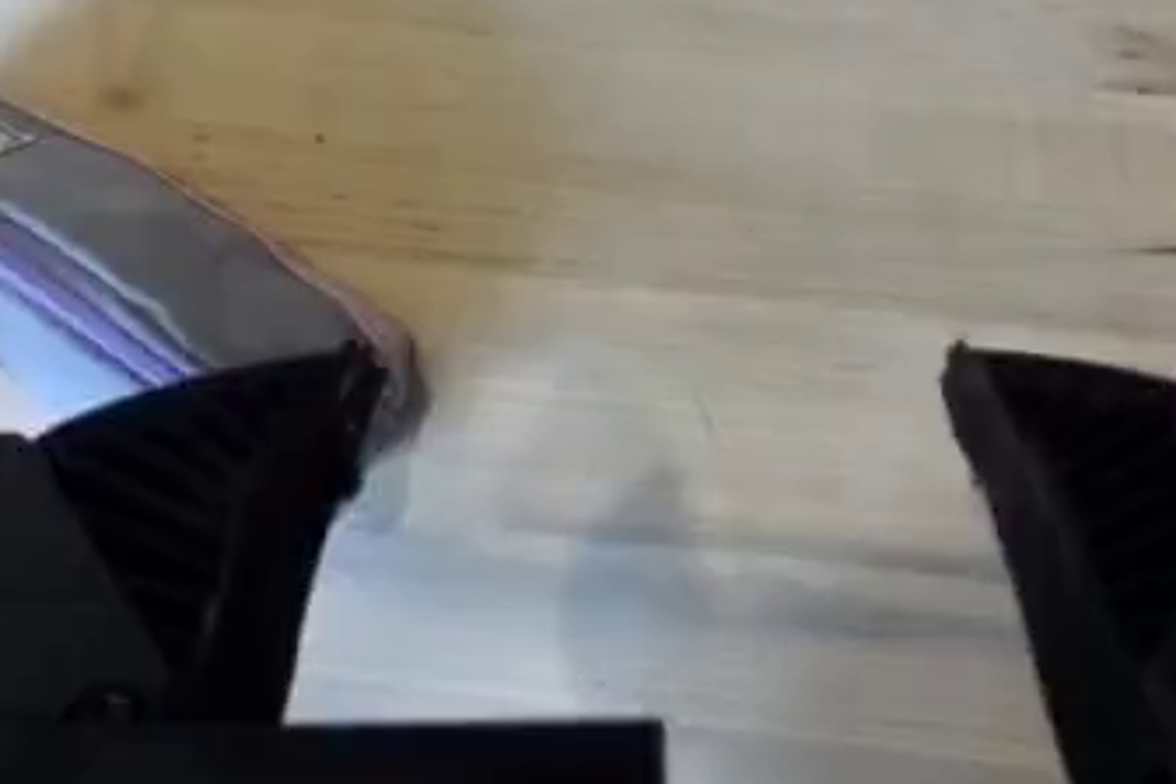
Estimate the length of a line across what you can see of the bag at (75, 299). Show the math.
Physical span ≈ 7.6 cm
Edges: (25, 385), (149, 174)
Apparent span = √((149 − 25)² + (385 − 174)²) = 245 px
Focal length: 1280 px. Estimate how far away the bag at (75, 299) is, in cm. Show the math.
Depth = focal length × physical span / apparent span = 1280 × 7.6 / 245 = 39.7 cm
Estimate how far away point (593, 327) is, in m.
0.453
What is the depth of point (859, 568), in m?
0.429
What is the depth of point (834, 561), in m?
0.430
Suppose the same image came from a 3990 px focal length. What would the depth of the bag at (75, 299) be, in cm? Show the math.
Depth = focal length × physical span / apparent span = 3990 × 7.6 / 245 = 123.8 cm
